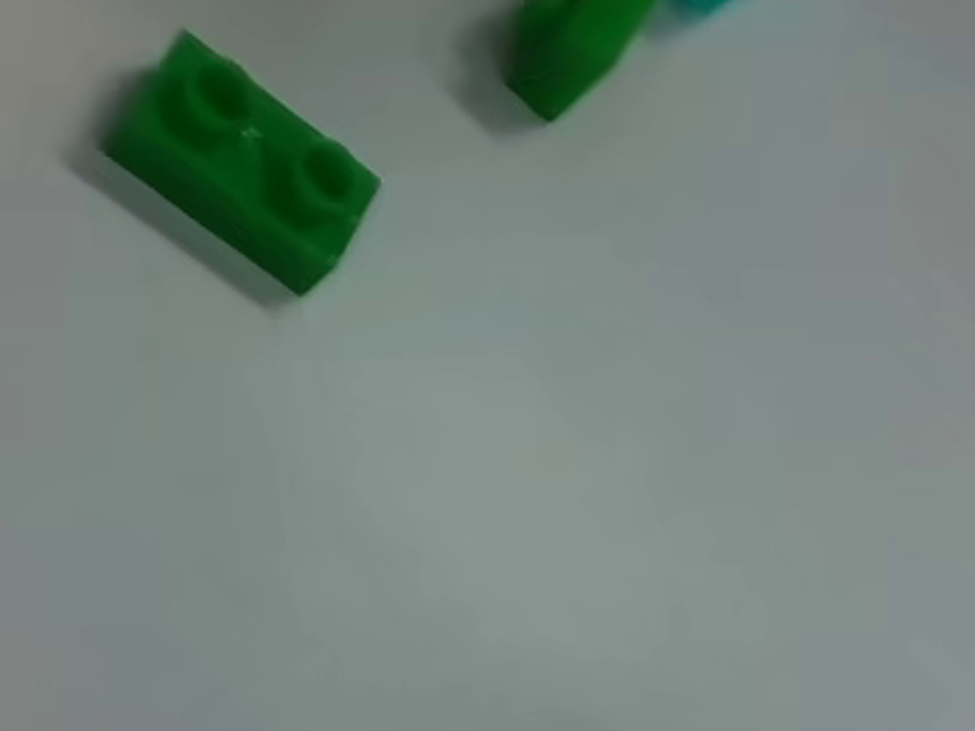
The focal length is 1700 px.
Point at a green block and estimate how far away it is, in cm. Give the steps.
Location: (203, 133)
Endpoints: (140, 86), (349, 241)
Span in pixels = sqrt((349 - 140)^2 + (241 - 86)^2) = 260 px
True span ≈ 3.1 cm
Depth = focal length * true span / span in pixels = 1700 * 3.1 / 260 = 20.3 cm
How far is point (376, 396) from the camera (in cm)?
22.0
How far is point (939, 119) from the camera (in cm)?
28.7
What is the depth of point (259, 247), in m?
0.21
